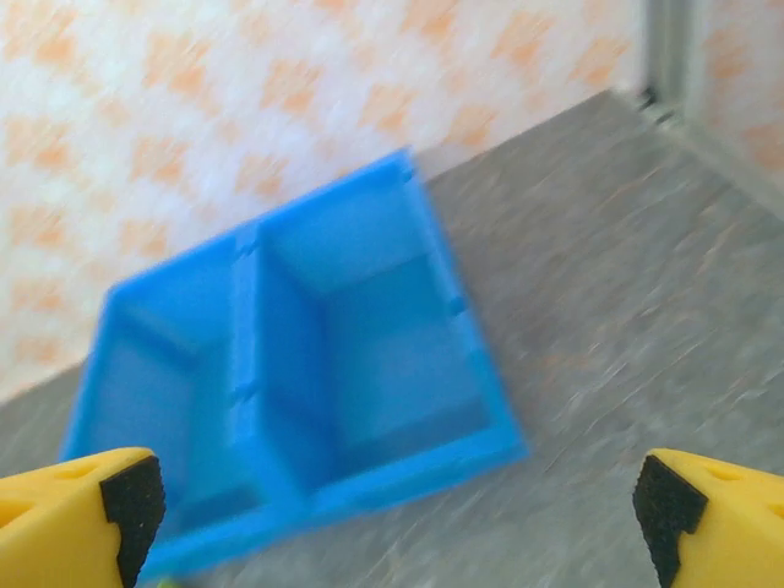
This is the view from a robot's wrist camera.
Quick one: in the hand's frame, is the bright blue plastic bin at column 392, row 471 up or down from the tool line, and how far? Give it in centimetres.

It's 15.9 cm down in the gripper's frame.

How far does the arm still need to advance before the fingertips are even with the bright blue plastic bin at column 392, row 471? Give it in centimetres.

About 15.0 cm along the axis.

